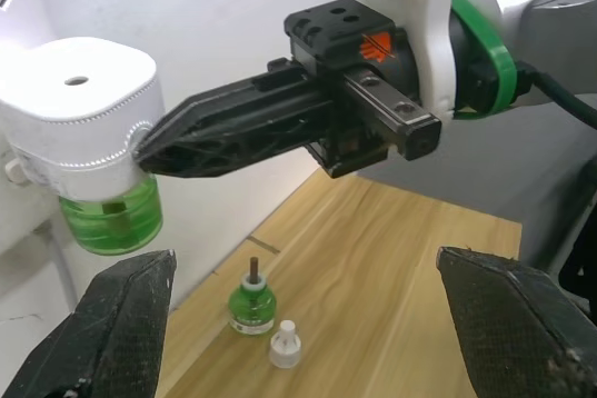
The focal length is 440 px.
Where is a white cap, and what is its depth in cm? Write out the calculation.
Position in the image: (284, 346)
Endpoints: (270, 344), (300, 344)
Span in the image = 300 - 270 = 30 px
Physical span ≈ 2.5 cm
Distance from the camera = focal length · physical span / span in the image = 440 · 2.5 / 30 = 36.7 cm
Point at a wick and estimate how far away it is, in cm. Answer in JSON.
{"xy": [255, 267], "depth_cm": 37.7}
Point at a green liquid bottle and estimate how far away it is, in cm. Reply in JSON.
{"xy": [110, 210], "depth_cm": 17.7}
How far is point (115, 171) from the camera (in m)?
0.158
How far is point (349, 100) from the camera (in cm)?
15.4
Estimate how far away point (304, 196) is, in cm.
60.6
